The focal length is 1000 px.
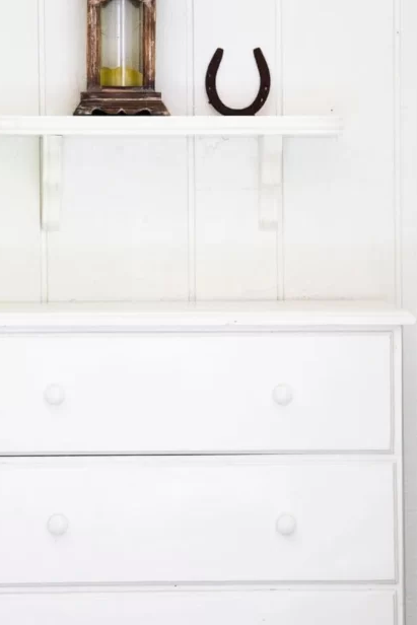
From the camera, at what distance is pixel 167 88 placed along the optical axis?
2.08m

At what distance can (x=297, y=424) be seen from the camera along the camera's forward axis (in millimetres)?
1875

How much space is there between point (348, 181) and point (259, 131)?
1.01 feet

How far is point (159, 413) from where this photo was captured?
185 centimetres

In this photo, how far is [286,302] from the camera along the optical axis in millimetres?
2106

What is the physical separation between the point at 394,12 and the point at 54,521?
4.11ft

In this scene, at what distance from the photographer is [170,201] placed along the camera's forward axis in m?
2.12

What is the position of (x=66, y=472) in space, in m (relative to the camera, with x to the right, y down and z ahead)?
(-0.26, 0.29, 1.84)

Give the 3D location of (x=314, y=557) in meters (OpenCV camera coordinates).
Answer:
(0.19, 0.45, 1.89)

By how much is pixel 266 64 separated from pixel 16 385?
836mm

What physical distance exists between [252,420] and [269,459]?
8 cm

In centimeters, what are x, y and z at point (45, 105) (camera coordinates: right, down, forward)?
(-34, -43, 206)

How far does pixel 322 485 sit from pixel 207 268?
53cm

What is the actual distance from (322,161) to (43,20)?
66 cm

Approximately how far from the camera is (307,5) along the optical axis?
6.89 feet

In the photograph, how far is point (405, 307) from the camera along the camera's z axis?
2177 millimetres

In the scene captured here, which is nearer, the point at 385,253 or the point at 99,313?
the point at 99,313

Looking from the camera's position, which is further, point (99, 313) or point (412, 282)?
point (412, 282)

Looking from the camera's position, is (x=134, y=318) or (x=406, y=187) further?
(x=406, y=187)

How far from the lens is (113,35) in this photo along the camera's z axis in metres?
1.98

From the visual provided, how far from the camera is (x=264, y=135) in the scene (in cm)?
205
